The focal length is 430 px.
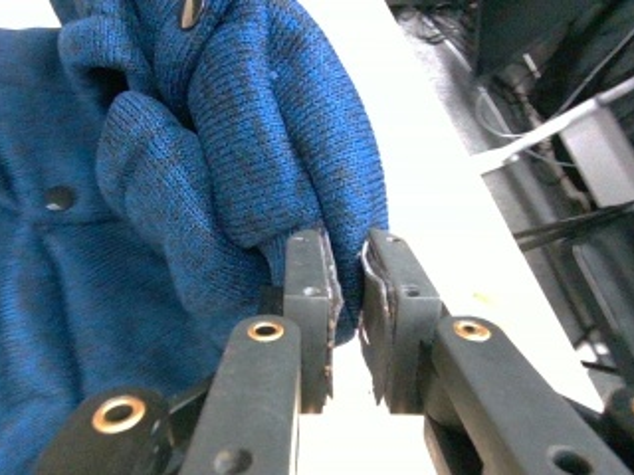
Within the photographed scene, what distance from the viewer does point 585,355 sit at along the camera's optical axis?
1527 millimetres

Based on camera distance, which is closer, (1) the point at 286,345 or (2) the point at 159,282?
(1) the point at 286,345

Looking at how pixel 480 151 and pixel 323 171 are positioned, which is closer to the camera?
pixel 323 171

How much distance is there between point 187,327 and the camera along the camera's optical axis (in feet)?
0.66

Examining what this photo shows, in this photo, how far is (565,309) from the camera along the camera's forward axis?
1585mm

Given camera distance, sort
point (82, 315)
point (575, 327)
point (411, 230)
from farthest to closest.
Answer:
point (575, 327)
point (411, 230)
point (82, 315)

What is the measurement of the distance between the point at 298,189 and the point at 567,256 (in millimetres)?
1022

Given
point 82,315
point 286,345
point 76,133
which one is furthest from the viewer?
point 76,133

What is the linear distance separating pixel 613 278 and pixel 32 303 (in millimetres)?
1096

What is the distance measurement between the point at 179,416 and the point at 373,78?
13.50 inches

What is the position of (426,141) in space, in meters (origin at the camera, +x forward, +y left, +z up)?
(0.369, -0.093, 0.082)

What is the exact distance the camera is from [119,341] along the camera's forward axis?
0.18 meters

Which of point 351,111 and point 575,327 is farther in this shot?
point 575,327

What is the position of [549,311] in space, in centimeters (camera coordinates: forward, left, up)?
(38.5, -20.5, -6.6)

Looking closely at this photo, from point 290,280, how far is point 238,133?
1.70 inches

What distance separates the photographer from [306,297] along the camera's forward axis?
0.08 meters

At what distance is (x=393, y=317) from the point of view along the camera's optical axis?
8.0cm

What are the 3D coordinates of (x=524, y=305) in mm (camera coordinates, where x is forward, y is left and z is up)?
(368, -175, -58)

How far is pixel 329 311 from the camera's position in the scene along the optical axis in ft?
0.25

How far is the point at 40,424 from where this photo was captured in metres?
0.16

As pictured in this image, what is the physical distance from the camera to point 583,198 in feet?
6.19

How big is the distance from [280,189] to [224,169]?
0.02 meters

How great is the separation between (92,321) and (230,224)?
0.11 metres
